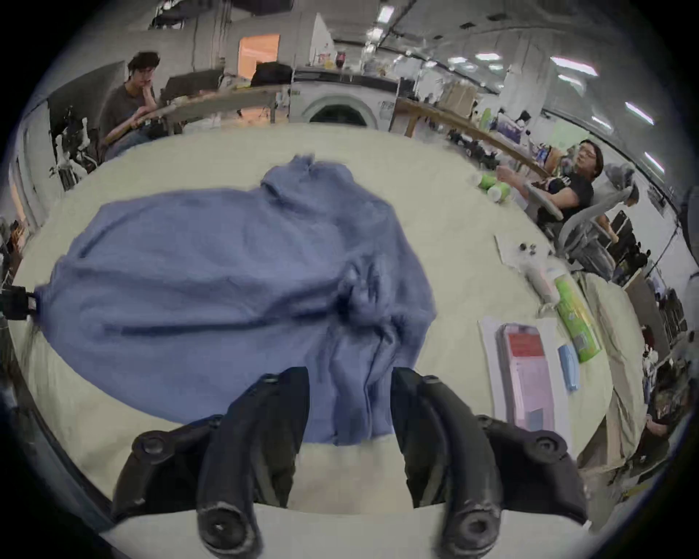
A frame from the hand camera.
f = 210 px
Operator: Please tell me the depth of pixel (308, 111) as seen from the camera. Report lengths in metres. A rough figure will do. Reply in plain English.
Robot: The photo places pixel (308, 111) at a depth of 0.90 m.
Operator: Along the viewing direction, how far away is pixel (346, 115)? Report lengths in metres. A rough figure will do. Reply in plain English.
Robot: From the viewpoint of this photo, pixel (346, 115) is 0.94 m away.
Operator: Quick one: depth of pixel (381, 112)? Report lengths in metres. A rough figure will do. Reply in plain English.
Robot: Pixel (381, 112) is at a depth of 0.92 m.
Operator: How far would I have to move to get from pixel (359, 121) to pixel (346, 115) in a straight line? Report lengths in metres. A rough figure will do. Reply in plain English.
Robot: From pixel (359, 121) to pixel (346, 115) it is 0.09 m.
